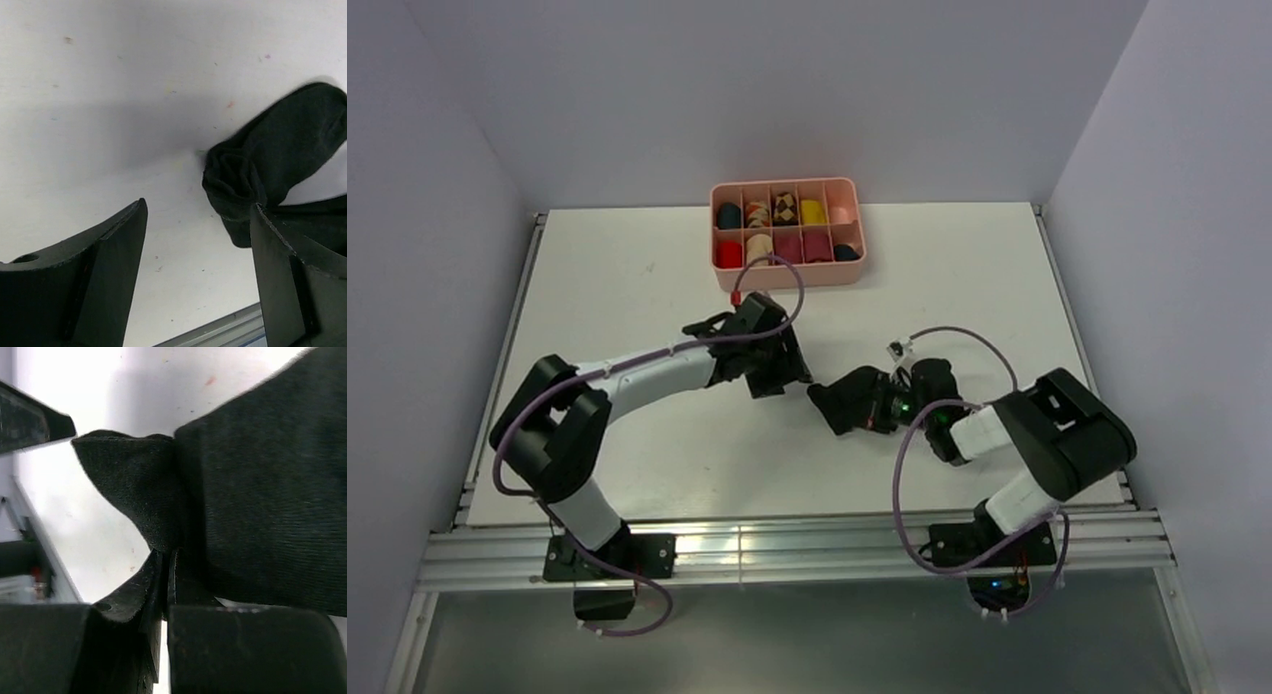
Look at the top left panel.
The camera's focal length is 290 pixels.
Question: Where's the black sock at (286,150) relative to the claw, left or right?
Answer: right

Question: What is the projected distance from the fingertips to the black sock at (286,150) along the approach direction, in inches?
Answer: approx. 3 inches

